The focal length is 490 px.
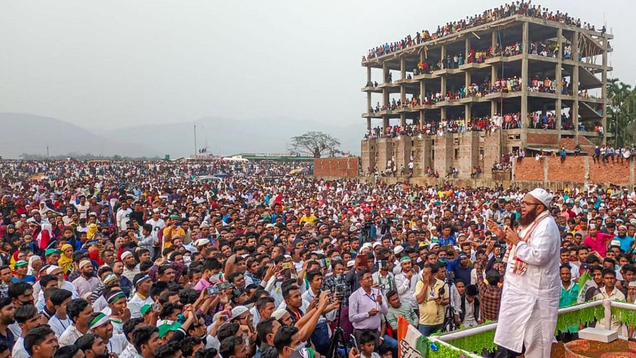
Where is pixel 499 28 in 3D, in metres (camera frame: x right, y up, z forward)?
(11.31, 9.40, 30.38)

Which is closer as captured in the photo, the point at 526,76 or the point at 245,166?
the point at 526,76

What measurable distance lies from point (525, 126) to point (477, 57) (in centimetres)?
625

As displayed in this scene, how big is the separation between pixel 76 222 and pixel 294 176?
31151 mm

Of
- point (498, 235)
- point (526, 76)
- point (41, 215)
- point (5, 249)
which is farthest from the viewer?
point (526, 76)

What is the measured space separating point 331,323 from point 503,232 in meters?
2.52

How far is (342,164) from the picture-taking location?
42188mm

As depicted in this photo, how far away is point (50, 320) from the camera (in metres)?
4.75

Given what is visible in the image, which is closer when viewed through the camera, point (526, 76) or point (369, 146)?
point (526, 76)

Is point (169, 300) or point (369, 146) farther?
point (369, 146)

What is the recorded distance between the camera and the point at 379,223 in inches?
496

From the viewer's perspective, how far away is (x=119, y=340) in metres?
4.53

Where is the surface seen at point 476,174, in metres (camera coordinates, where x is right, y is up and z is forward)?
(9.74, 0.29, 29.92)

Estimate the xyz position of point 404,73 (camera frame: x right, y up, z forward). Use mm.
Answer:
(6913, 8467, 39094)

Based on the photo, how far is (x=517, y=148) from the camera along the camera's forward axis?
93.4 ft

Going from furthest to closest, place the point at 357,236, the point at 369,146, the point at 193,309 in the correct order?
1. the point at 369,146
2. the point at 357,236
3. the point at 193,309

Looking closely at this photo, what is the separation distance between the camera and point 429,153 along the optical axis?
34.5 meters

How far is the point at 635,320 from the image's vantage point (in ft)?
14.5

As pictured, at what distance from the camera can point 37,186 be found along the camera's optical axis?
22.0m

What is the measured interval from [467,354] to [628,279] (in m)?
3.97

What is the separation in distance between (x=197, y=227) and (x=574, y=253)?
7047 millimetres

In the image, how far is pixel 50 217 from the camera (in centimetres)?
1134

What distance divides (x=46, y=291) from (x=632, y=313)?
5.70m
